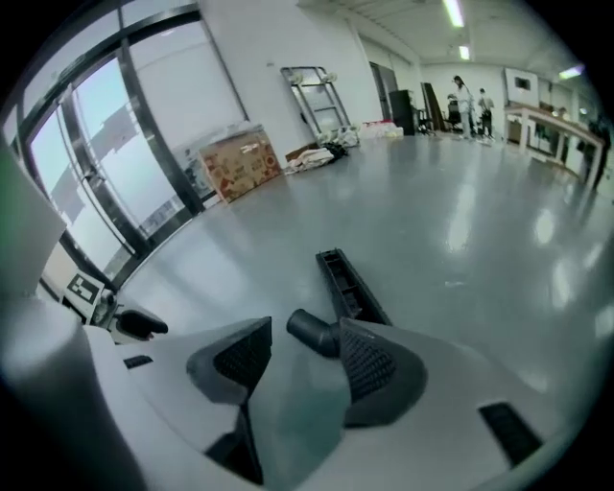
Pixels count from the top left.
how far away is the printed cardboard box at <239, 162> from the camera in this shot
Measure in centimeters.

Estimated at 104.0 cm.

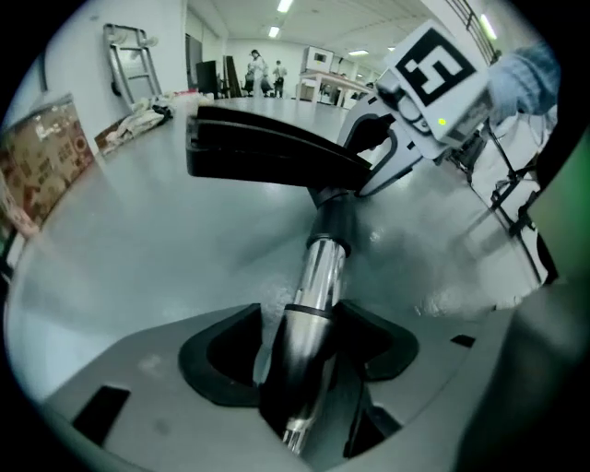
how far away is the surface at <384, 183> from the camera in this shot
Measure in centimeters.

Estimated at 14.6 cm.

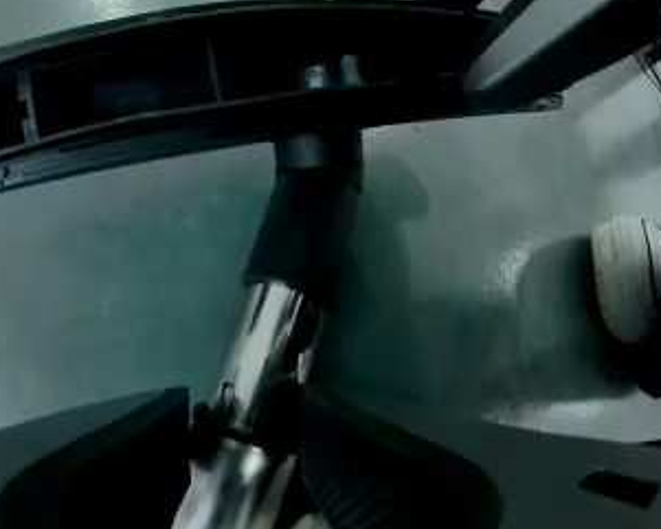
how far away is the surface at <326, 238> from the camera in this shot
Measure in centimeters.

Estimated at 12.1 cm.

